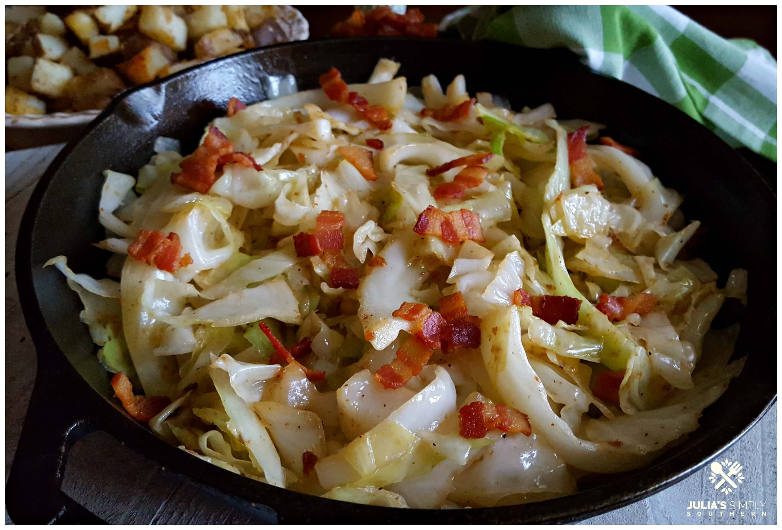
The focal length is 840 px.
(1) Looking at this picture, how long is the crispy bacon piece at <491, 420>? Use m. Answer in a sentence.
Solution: It measures roughly 0.024m.
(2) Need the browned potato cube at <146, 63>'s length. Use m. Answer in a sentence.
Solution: It's about 0.029m long.
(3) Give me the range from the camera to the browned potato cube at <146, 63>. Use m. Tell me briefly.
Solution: Looks like 0.462m.
